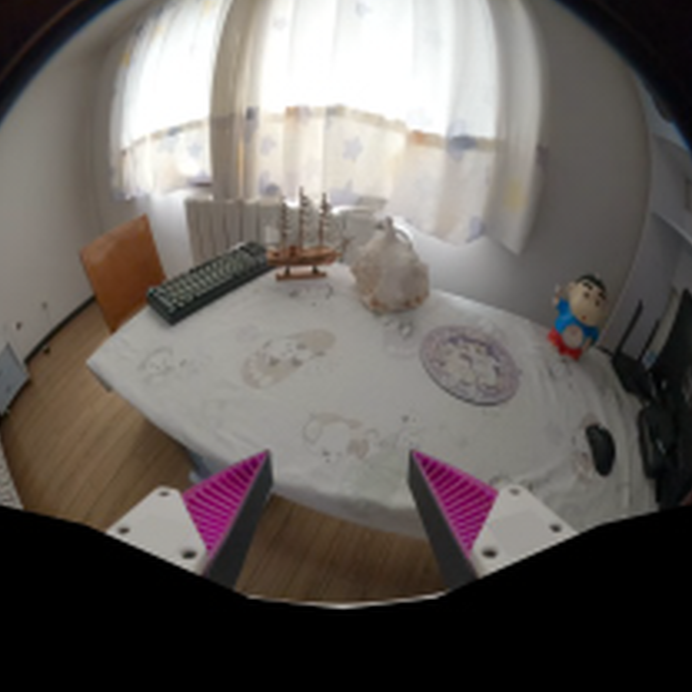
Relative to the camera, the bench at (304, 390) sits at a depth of 474 millimeters.
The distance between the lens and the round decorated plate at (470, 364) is 558 millimeters.
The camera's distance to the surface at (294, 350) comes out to 539 millimeters.
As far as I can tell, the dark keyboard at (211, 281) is 630 millimeters from the camera.
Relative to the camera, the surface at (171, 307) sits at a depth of 543 millimeters.
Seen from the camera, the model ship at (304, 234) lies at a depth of 658 millimeters.
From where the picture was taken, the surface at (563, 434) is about 430 millimeters away.
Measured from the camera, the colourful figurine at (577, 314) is 517 millimeters away.
